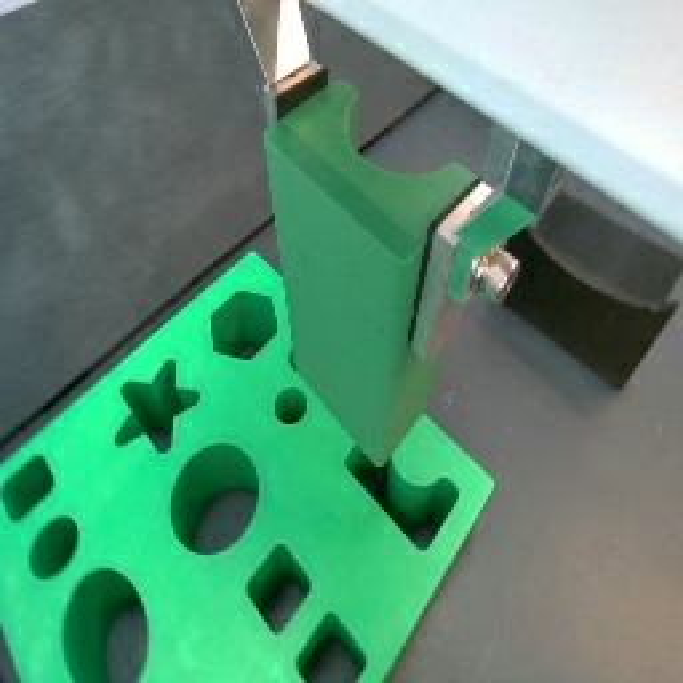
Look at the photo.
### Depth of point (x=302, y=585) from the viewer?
260 mm

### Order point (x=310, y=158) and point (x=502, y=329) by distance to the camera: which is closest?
point (x=310, y=158)

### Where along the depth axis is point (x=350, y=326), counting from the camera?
152 mm

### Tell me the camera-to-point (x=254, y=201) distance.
429 mm

